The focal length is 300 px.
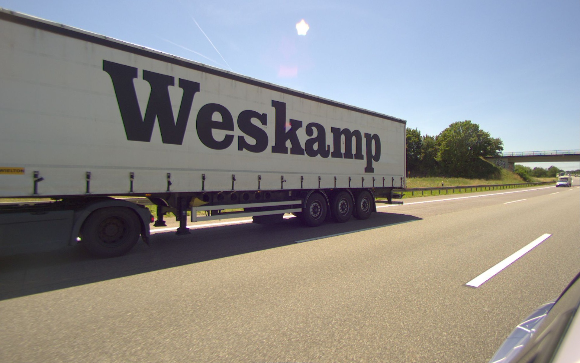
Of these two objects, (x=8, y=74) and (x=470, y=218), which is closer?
(x=8, y=74)

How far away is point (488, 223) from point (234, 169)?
8707 mm

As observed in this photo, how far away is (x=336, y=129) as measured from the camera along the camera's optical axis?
1013 cm

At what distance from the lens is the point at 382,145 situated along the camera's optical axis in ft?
39.2

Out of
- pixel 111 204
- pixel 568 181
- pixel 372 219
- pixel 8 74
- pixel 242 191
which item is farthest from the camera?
pixel 568 181

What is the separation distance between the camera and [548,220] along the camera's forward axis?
34.8ft

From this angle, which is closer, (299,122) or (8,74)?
(8,74)

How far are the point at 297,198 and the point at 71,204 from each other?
5.93 meters

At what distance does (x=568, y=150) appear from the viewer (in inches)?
2959

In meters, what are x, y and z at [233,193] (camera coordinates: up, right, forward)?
(-0.40, -1.41, 7.98)

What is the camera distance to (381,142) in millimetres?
12268

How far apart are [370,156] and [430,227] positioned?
3.32m

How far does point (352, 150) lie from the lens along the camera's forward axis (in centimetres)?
1062

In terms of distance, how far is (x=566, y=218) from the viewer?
11.2 meters

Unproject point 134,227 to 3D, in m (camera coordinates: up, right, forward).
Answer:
(-0.99, -3.15, 6.24)

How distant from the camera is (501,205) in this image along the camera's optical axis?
54.7 ft

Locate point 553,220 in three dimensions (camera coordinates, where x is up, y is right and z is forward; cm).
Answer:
(-145, 954, 1070)

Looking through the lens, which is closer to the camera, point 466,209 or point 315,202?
point 315,202

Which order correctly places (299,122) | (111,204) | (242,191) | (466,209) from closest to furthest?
1. (111,204)
2. (242,191)
3. (299,122)
4. (466,209)

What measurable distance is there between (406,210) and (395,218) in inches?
122

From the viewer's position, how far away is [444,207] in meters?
15.5

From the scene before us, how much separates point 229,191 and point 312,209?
9.35 feet

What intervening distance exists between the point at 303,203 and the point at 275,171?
1.63 meters
